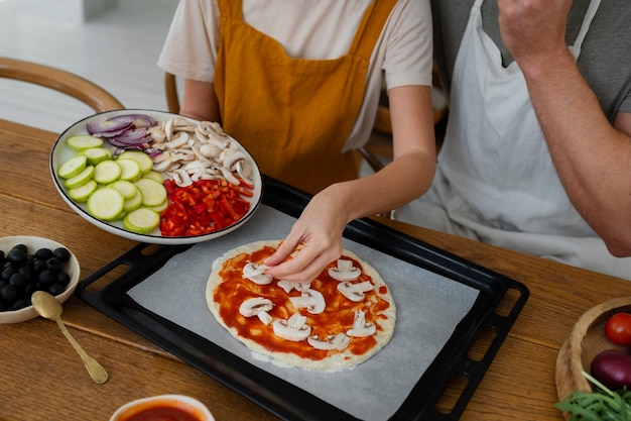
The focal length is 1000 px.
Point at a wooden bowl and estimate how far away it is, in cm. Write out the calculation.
Position in the image: (586, 345)
Edge pixels: (558, 399), (616, 298)
Size in the image = sqrt((616 - 558)**2 + (399 - 298)**2) = 116 px
Actual size ~ 13.2 cm
Distance from the camera = focal length * actual size / size in the image = 1000 * 13.2 / 116 = 113.8 cm
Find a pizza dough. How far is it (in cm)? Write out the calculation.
Position in the image: (302, 309)
Edge pixels: (206, 291), (393, 329)
Size in the image = sqrt((393 - 206)**2 + (329 - 291)**2) = 191 px
Actual size ~ 23.0 cm
Distance from the camera = focal length * actual size / size in the image = 1000 * 23.0 / 191 = 120.4 cm
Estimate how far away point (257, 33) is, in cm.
150.3
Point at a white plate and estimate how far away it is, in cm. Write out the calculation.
Position in the image: (117, 226)
Edge pixels: (50, 153), (246, 220)
Size in the image = sqrt((246 - 50)**2 + (220 - 153)**2) = 207 px
Actual size ~ 27.5 cm
Distance from the camera = focal length * actual size / size in the image = 1000 * 27.5 / 207 = 132.9 cm
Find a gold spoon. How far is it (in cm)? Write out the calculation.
Position in the image: (55, 315)
Edge pixels: (35, 291), (104, 382)
Size in the image = sqrt((104 - 35)**2 + (382 - 291)**2) = 114 px
Actual size ~ 12.7 cm
Distance from the camera = focal length * actual size / size in the image = 1000 * 12.7 / 114 = 111.4 cm
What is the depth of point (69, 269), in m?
1.185
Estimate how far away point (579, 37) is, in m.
1.426
